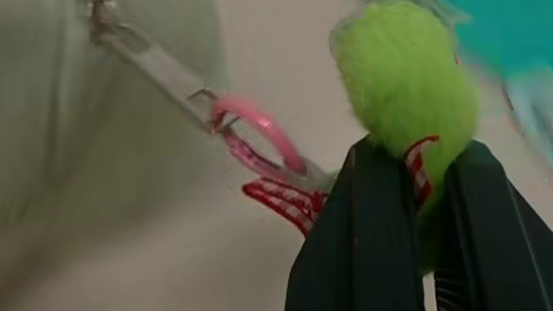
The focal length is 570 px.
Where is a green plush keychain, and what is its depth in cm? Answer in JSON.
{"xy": [413, 95], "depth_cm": 7.9}
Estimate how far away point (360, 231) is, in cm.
6.7
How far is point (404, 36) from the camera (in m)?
0.083
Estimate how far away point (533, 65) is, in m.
0.442
